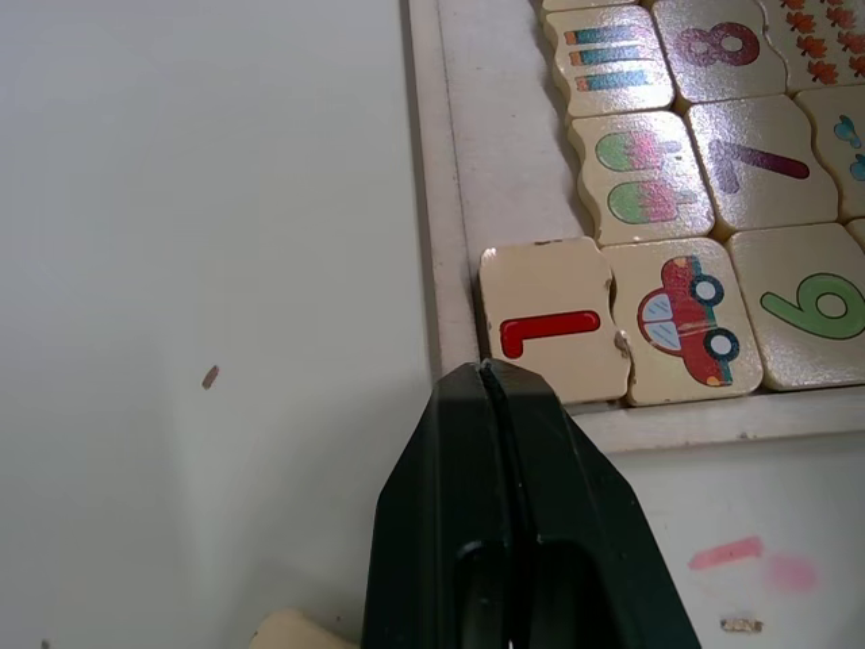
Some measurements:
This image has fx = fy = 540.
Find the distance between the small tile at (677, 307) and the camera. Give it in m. roughly 0.113 m
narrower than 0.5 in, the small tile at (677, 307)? no
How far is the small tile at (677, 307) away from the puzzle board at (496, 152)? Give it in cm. roughly 5.7 cm
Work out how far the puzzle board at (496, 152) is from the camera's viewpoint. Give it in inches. roughly 5.2 in
